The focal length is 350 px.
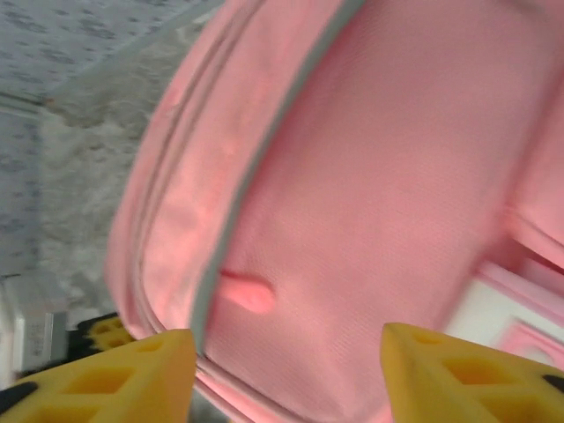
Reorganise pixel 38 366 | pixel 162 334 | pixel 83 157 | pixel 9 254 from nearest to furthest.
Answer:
pixel 162 334 → pixel 38 366 → pixel 83 157 → pixel 9 254

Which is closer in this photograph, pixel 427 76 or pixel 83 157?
pixel 427 76

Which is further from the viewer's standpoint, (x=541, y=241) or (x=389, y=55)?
(x=389, y=55)

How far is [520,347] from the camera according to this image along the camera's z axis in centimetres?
14.7

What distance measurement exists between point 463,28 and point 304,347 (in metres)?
0.174

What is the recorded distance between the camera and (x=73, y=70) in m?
0.589

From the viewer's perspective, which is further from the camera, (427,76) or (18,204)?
(18,204)

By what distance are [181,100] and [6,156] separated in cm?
67.8

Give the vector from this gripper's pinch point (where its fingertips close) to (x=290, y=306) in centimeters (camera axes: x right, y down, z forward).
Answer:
(0.2, 1.1, 7.6)

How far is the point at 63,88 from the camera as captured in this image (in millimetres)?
612

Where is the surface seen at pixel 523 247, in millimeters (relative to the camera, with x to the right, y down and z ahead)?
(110, 16, 156)

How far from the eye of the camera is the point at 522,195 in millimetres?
156

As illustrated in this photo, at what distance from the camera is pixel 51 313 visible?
0.187 meters

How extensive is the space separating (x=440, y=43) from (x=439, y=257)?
10.7 cm

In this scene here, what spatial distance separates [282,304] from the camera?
170 mm

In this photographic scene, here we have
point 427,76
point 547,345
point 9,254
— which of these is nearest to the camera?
point 547,345

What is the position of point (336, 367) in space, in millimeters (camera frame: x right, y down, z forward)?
(25, 72, 159)

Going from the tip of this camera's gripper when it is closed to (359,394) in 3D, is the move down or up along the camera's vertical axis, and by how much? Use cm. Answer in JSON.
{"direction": "down", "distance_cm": 4.8}

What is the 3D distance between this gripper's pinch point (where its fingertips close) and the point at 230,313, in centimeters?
8.5

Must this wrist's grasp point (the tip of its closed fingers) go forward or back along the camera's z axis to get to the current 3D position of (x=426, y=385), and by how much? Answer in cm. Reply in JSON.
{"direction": "back", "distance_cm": 2.7}

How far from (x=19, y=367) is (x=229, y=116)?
175 millimetres

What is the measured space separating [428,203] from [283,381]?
0.363 ft

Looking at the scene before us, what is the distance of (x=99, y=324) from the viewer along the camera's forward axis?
255 mm

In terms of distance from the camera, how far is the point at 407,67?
0.175 m

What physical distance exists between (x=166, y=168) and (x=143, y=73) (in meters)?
0.374

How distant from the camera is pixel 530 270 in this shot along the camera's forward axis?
151mm

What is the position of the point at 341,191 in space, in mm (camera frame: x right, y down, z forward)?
(30, -10, 176)
